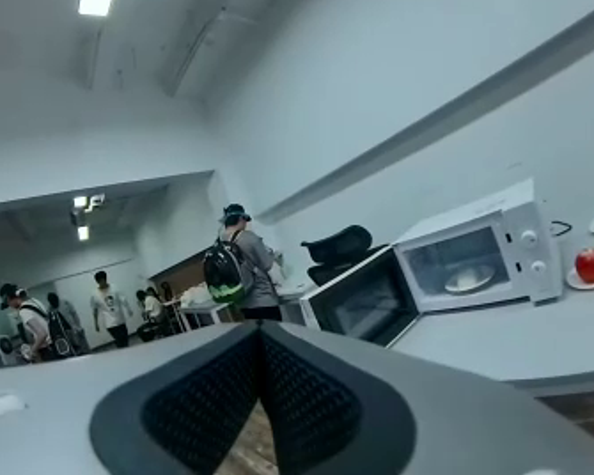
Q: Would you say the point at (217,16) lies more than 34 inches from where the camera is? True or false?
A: True.
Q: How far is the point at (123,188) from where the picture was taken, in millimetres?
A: 2258 millimetres.
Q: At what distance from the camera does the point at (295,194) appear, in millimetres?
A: 2361 millimetres.
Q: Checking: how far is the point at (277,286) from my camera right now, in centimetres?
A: 220.7 centimetres.
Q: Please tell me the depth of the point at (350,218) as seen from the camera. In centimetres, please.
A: 221.3 centimetres.
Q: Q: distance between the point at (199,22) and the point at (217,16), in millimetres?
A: 328 millimetres.
